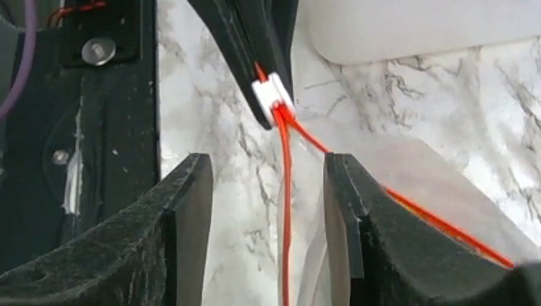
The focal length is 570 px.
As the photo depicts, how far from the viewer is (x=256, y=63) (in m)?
0.192

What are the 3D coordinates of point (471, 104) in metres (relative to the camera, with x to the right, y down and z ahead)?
(0.163, -0.039, 0.453)

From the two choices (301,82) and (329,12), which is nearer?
(329,12)

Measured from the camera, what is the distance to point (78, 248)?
0.088m

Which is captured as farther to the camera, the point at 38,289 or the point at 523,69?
the point at 523,69

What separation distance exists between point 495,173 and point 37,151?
0.361 metres

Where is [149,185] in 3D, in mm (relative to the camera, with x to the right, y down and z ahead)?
(-93, 24, 451)

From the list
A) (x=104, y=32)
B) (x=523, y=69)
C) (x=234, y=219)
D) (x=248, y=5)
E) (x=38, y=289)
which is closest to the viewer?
(x=38, y=289)

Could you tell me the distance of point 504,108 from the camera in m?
0.449

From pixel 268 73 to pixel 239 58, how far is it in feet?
0.036

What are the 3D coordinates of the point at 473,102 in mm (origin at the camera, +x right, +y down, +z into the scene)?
(164, -41, 455)

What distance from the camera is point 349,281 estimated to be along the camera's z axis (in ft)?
0.339

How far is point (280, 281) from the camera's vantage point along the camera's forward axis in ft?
1.346

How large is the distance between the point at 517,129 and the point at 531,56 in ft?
0.240

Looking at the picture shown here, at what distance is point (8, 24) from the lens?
53.0 cm

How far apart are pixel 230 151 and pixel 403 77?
156mm

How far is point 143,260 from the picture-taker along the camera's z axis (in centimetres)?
8.3

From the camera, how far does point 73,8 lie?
1.716 ft

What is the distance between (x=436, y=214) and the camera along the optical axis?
16.44 inches

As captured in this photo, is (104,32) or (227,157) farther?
(104,32)

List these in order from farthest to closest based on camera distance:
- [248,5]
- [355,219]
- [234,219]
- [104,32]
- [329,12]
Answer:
[104,32] > [234,219] > [329,12] > [248,5] > [355,219]

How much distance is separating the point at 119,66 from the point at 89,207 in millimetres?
127

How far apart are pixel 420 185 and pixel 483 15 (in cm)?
13.5
